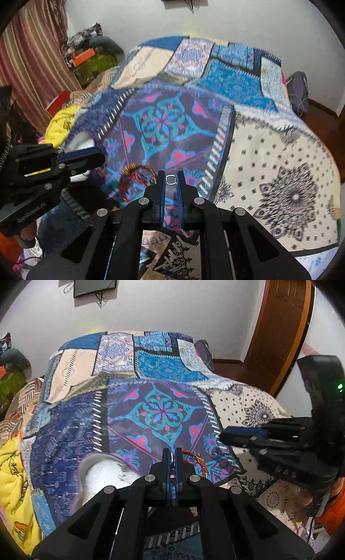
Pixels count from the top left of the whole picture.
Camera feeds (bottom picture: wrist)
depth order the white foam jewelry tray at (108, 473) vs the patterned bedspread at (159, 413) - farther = The patterned bedspread.
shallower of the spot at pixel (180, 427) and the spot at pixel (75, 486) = The spot at pixel (75, 486).
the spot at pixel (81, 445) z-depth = 16.5 centimeters.
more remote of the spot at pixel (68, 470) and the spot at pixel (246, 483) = The spot at pixel (246, 483).
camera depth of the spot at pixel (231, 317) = 125.3 centimeters.
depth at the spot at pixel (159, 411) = 22.0 centimeters.
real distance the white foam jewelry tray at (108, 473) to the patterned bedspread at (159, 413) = 12.5 centimeters.
